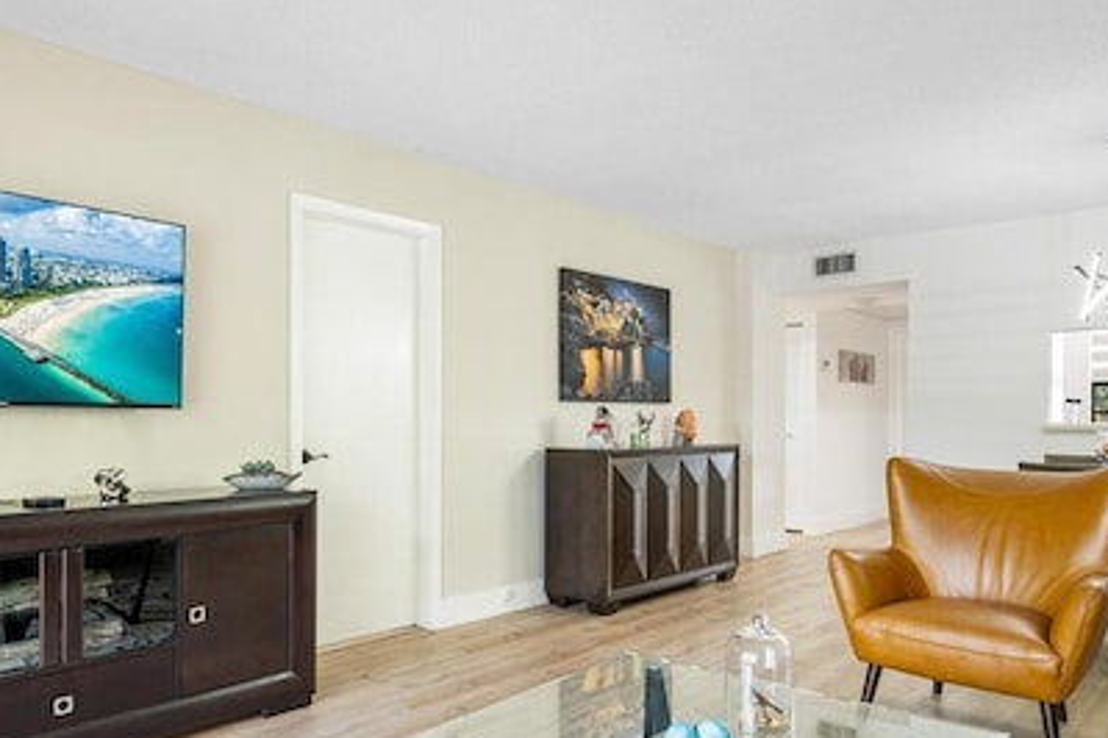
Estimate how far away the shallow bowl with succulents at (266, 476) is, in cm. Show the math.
Edge pixels: (224, 476), (301, 476)
Real span: about 28.1 cm
Apparent span = 301 - 224 = 77 px
Focal length: about 830 px
Distance from the camera = focal length * real span / apparent span = 830 * 28.1 / 77 = 302.9 cm
